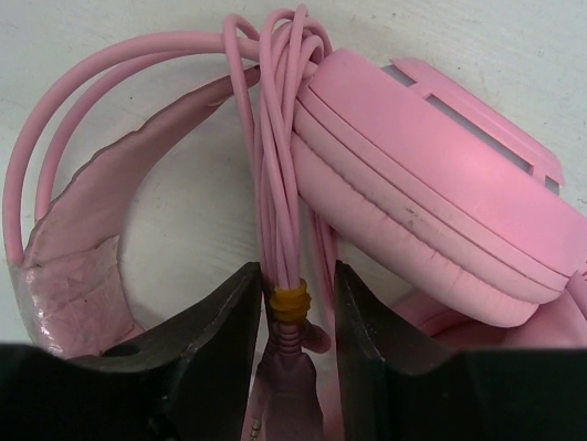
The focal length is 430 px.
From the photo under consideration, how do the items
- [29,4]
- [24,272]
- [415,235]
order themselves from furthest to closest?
1. [29,4]
2. [24,272]
3. [415,235]

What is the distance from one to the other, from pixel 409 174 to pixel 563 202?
0.04m

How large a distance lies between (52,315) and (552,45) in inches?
9.28

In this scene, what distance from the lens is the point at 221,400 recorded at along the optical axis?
0.09 meters

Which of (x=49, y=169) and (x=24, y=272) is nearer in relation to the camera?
(x=24, y=272)

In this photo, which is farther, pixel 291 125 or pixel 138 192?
pixel 138 192

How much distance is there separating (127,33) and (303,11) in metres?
0.10

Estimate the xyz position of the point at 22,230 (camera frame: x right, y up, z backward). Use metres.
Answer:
(-0.128, -0.005, -0.209)

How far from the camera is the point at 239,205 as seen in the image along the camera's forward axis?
0.20 metres

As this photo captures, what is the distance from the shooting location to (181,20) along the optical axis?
0.620ft

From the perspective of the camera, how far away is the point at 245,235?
20.5 cm

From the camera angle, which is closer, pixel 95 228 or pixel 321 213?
pixel 321 213

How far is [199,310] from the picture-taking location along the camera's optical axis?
102 millimetres

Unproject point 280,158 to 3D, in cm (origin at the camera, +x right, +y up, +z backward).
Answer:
(-0.3, 1.6, -11.2)

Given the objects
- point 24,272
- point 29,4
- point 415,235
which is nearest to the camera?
point 415,235

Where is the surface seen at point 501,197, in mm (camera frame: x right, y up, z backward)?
(47, 5, -95)

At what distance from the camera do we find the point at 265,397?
131 millimetres

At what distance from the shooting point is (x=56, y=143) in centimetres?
19.3

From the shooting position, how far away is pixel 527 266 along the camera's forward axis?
0.321 feet

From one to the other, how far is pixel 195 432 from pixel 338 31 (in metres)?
0.17

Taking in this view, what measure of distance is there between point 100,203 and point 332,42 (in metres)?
0.12

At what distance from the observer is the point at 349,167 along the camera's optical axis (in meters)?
0.10

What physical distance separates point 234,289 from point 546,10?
176 millimetres
